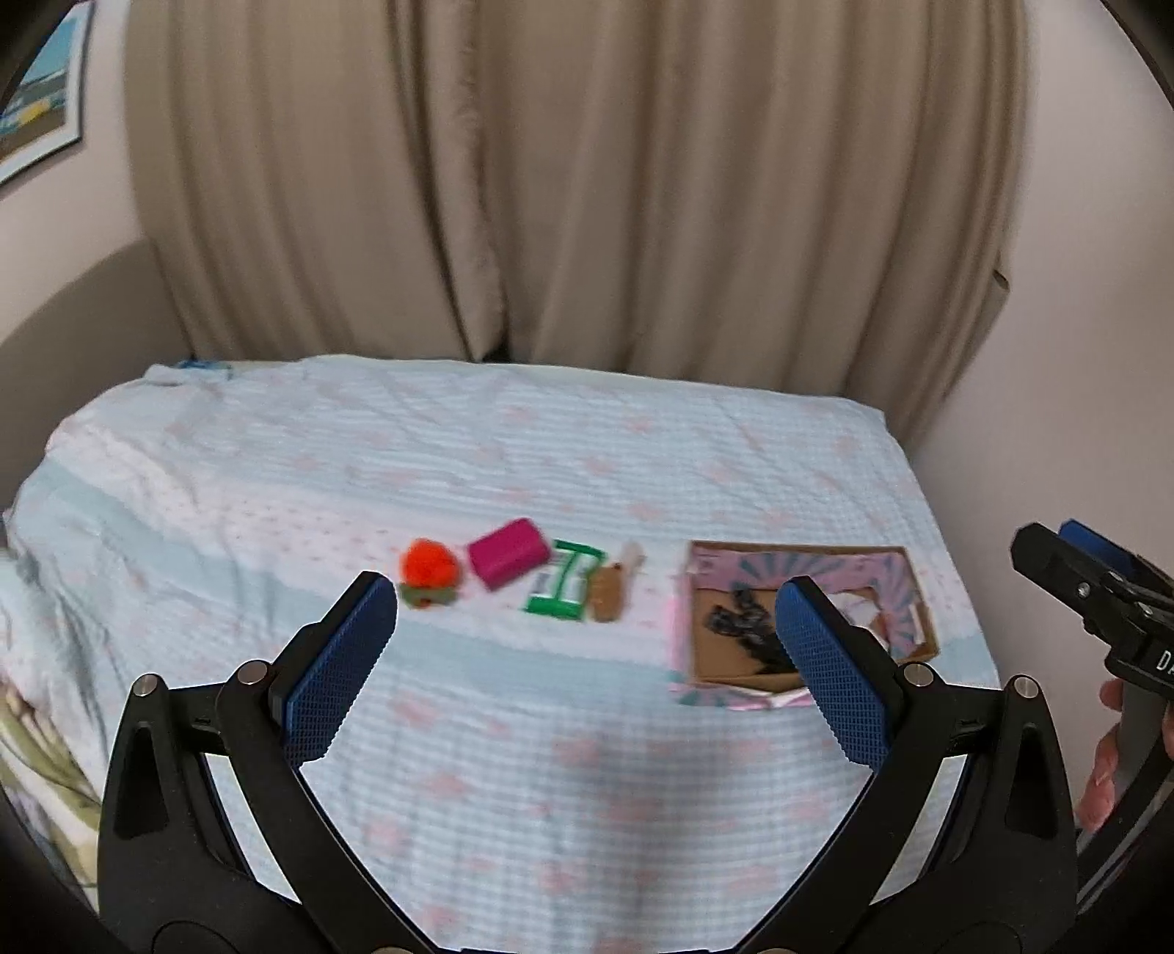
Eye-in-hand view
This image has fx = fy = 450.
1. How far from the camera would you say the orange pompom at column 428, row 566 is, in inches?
Its depth is about 20.9 in.
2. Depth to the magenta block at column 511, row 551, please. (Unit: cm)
Somewhere near 57.5 cm.
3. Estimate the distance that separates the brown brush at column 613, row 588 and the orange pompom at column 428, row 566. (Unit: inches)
~9.2 in
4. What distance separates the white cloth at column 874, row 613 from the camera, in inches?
20.1 in or so.
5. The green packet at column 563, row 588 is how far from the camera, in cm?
It's roughly 56.4 cm from the lens.
